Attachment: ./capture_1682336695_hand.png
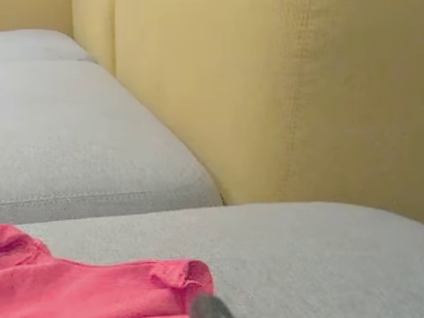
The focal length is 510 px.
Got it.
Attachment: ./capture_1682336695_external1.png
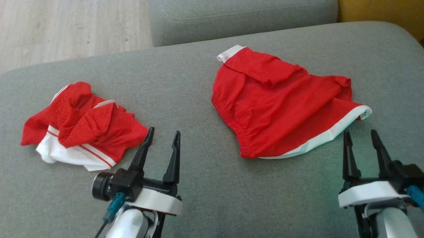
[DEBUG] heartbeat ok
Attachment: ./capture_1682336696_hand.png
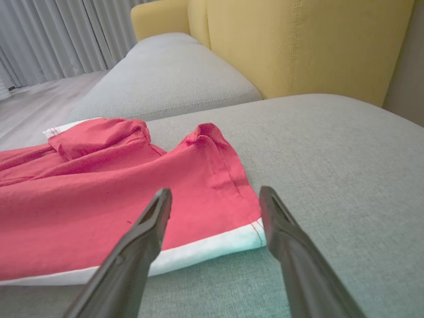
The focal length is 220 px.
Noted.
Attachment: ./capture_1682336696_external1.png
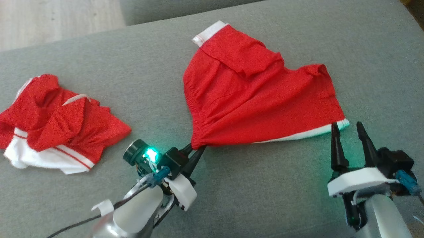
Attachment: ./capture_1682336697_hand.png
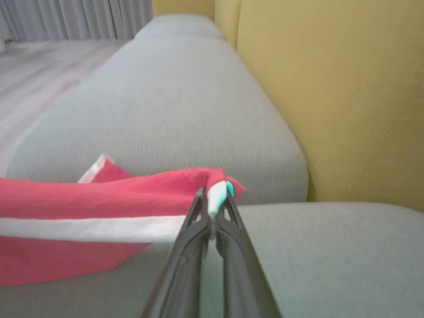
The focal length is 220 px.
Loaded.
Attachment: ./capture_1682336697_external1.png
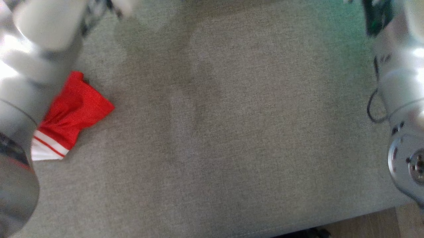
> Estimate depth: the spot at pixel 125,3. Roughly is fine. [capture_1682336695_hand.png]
About 142cm.
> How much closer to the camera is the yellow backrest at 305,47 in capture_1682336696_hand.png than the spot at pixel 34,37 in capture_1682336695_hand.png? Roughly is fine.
174cm.
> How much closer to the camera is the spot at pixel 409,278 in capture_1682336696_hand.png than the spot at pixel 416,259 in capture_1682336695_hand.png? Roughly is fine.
28cm.
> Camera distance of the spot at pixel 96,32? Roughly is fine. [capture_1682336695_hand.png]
About 178cm.
